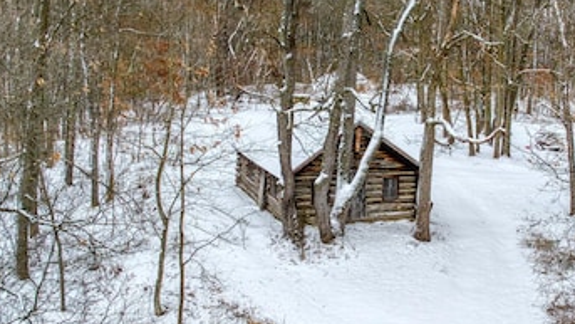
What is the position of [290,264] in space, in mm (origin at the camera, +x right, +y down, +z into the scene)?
(112, 2720, 16992)

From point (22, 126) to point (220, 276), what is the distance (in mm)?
5819

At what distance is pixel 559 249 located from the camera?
18.1m

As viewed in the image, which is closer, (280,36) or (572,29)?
(280,36)

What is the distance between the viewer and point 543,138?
31.5 m

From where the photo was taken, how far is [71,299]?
49.4 feet

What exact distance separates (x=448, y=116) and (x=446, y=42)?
1301 centimetres

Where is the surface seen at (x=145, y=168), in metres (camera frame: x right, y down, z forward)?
(-5.02, 0.25, 23.44)

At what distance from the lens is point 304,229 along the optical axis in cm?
1885

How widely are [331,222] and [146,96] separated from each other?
786cm

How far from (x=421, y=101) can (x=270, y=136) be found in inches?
219

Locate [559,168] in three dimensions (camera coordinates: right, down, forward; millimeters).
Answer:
(10961, 262, 24797)

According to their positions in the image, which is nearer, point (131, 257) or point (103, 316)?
point (103, 316)

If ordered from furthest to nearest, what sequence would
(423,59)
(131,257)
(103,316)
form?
1. (423,59)
2. (131,257)
3. (103,316)

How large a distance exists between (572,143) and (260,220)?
10043 mm

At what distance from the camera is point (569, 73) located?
19197 millimetres

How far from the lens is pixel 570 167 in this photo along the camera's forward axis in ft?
62.9

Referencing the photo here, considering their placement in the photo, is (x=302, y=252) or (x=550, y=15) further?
(x=550, y=15)

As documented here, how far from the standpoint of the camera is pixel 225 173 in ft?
82.5

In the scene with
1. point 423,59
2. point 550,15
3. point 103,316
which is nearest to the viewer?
point 103,316

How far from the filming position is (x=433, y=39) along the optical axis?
76.0 feet

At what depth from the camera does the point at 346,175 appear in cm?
1888

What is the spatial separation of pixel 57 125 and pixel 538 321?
1629 centimetres
